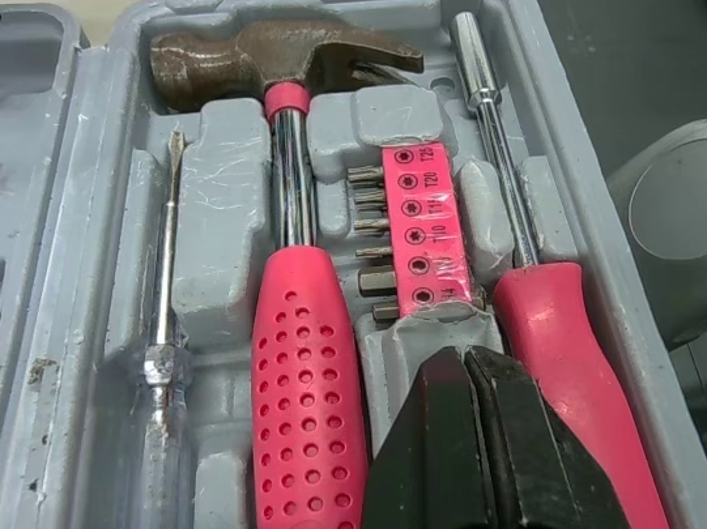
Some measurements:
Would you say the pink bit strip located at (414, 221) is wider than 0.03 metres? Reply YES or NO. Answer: NO
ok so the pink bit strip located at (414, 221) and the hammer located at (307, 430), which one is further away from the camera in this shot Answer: pink bit strip
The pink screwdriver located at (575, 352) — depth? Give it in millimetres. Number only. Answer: 100
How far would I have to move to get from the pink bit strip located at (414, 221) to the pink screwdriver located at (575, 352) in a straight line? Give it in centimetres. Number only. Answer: 4.5
